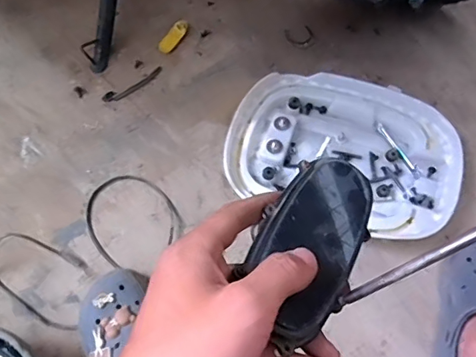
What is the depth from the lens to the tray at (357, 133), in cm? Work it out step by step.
Opposite edges: (231, 119), (461, 189)
Physical size across the line of sight ≈ 39.1 cm
Size in the image = sqrt((461 - 231)^2 + (189 - 119)^2) = 240 px
Focal length ≈ 490 px
Distance = focal length * physical size / size in the image = 490 * 39.1 / 240 = 79.8 cm
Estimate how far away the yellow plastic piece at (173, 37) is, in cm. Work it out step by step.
Opposite edges: (186, 21), (161, 52)
Physical size across the line of sight ≈ 7.4 cm
Size in the image = sqrt((186 - 161)^2 + (52 - 21)^2) = 40 px
Distance = focal length * physical size / size in the image = 490 * 7.4 / 40 = 90.7 cm
